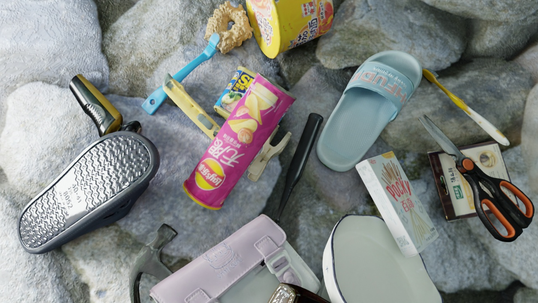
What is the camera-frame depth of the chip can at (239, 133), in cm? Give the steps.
Opposite edges: (277, 85), (196, 202)
Actual size across the line of sight ~ 21.7 cm
Size in pixels = sqrt((277 - 196)**2 + (202 - 85)**2) = 142 px
Focal length ~ 390 px
Depth = focal length * actual size / size in pixels = 390 * 21.7 / 142 = 59.6 cm
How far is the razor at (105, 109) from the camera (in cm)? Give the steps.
Opposite edges: (72, 78), (140, 133)
Actual size across the line of sight ~ 14.8 cm
Size in pixels = sqrt((140 - 72)**2 + (133 - 78)**2) = 87 px
Depth = focal length * actual size / size in pixels = 390 * 14.8 / 87 = 66.3 cm
